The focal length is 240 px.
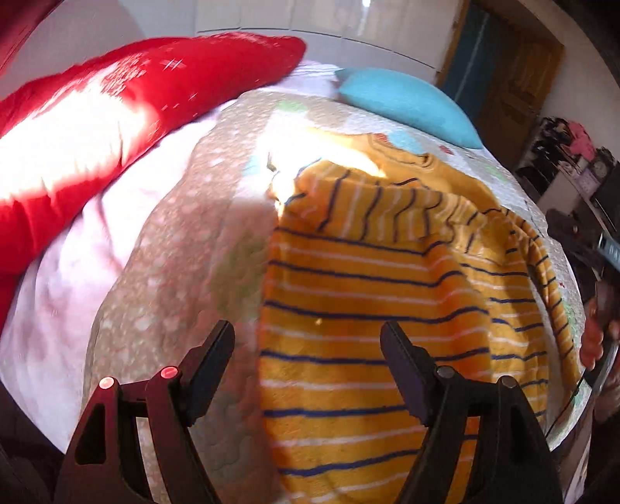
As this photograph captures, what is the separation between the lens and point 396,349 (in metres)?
0.089

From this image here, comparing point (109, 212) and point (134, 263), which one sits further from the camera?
point (109, 212)

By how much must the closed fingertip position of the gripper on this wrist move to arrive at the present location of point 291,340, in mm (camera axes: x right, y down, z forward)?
(-12, 24, 35)

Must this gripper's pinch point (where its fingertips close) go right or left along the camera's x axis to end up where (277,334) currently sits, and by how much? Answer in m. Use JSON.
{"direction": "left", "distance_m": 0.022}

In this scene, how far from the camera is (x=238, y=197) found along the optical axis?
10.05 inches

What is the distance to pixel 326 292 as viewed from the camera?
0.201 metres

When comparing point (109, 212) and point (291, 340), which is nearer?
point (291, 340)

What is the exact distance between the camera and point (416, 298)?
0.698ft

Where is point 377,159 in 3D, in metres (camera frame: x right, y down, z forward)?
(0.113, -0.162, 0.353)

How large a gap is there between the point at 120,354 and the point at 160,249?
4.27 inches

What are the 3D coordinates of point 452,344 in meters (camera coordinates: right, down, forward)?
(0.133, 0.079, 0.180)

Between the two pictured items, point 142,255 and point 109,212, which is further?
point 109,212

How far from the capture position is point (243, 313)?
0.597 feet

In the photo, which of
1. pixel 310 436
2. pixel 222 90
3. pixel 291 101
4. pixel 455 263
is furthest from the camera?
pixel 291 101

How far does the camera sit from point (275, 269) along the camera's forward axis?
0.201 metres

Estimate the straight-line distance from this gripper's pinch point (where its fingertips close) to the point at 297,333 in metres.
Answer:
0.045

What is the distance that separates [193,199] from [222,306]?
0.136 m

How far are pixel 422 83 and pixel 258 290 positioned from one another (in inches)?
26.60

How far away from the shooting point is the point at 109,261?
182 mm

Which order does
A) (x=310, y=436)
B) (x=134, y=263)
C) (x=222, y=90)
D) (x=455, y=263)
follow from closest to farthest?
(x=310, y=436), (x=134, y=263), (x=455, y=263), (x=222, y=90)

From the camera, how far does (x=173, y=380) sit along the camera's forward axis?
0.063 meters

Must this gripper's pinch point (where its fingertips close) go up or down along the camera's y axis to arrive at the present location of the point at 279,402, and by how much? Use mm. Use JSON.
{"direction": "down", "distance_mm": 56}

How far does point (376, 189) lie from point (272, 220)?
0.113 m

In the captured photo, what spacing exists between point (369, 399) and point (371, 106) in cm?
58.5

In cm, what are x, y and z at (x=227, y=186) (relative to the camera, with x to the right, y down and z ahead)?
(-9.5, -8.6, 26.2)

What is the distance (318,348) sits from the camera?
0.551 feet

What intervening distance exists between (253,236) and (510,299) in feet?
1.090
